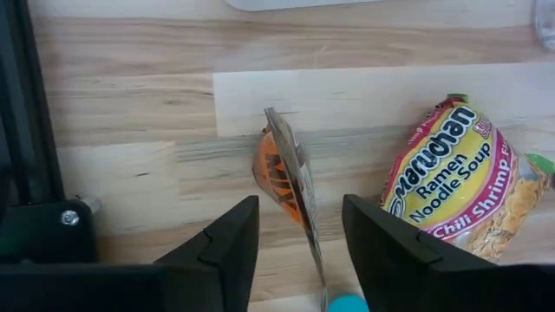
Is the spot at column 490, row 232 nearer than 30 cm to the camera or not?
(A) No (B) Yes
(B)
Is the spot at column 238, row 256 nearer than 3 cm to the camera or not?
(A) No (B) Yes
(A)
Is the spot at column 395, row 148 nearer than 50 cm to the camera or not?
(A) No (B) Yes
(B)
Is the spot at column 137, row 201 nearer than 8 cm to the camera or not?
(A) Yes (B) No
(B)
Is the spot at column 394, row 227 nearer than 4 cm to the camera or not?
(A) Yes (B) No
(B)
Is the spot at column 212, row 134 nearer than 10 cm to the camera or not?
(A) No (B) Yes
(A)
